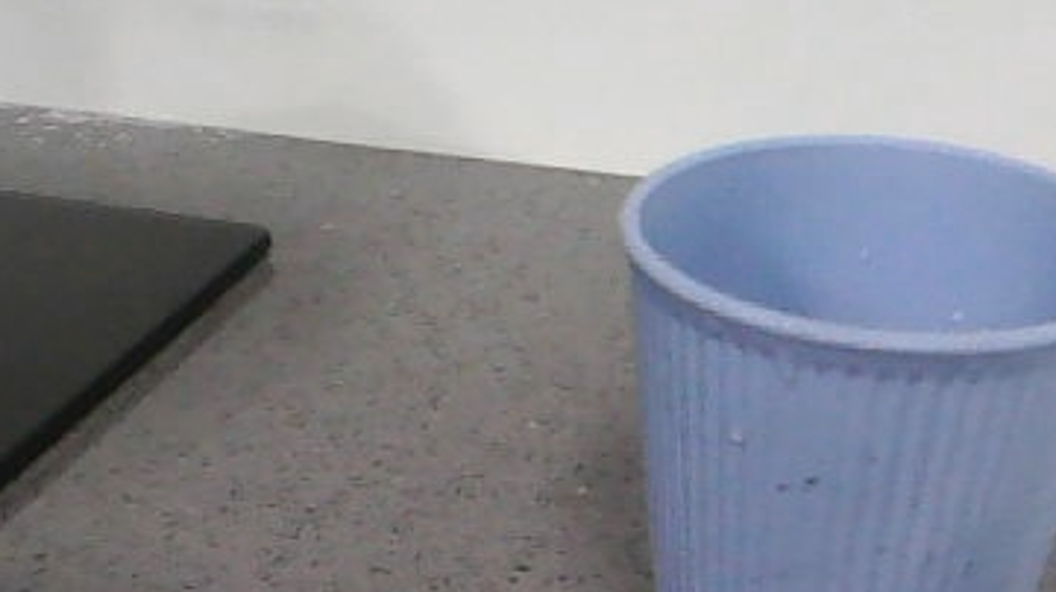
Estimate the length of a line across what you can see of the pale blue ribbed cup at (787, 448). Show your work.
True size ≈ 6.7 cm
Endpoints: (639, 388), (1049, 555)
Apparent size = sqrt((1049 - 639)^2 + (555 - 388)^2) = 443 px
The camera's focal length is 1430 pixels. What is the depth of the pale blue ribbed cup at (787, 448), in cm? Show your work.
Distance from the camera = focal length * true size / apparent size = 1430 * 6.7 / 443 = 21.6 cm
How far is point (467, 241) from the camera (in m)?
0.477
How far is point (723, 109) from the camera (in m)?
0.512
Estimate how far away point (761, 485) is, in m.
0.206
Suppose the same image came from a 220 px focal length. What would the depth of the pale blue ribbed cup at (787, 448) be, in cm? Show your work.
Distance from the camera = focal length * true size / apparent size = 220 * 6.7 / 443 = 3.3 cm
